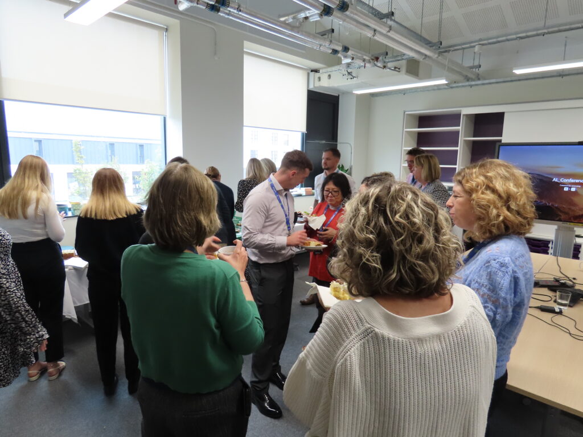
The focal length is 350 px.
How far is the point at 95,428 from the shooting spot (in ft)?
6.73

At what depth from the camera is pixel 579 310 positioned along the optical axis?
2.05 m

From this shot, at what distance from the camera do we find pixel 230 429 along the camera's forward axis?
3.84 ft

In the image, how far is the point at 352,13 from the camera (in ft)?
12.3

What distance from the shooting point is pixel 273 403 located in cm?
223

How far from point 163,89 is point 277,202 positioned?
3334 millimetres

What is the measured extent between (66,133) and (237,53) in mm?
2453

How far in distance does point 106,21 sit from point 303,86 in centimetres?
354

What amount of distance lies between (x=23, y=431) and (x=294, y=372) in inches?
82.5

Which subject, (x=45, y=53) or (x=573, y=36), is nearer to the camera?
(x=45, y=53)

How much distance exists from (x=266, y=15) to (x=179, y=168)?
11.8ft

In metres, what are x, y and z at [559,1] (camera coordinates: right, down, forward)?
(3.51, -2.83, 4.63)

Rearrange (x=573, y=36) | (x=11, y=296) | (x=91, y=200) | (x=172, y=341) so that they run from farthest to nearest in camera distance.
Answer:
(x=573, y=36)
(x=91, y=200)
(x=11, y=296)
(x=172, y=341)

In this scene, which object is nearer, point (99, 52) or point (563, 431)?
point (563, 431)

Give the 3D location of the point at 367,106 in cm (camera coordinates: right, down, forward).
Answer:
(161, -237, 751)

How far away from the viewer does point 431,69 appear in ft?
21.2

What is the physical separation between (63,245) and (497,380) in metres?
4.29

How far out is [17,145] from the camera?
12.3 ft

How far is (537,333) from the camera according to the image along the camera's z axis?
1.75 metres

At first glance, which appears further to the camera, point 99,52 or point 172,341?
point 99,52

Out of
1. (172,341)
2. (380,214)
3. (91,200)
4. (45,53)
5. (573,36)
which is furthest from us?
(573,36)

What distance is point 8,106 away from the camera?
363cm

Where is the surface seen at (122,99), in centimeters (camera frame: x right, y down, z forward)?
(-205, -145, 431)
